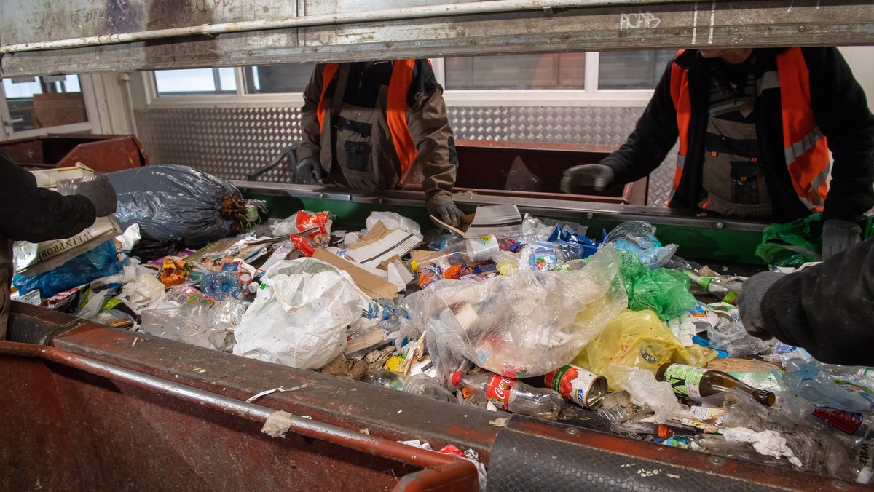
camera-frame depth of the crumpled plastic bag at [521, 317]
4.4 ft
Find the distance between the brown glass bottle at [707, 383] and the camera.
3.9 ft
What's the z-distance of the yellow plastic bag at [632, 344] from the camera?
4.2 ft
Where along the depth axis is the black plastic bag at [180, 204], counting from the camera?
6.8 ft
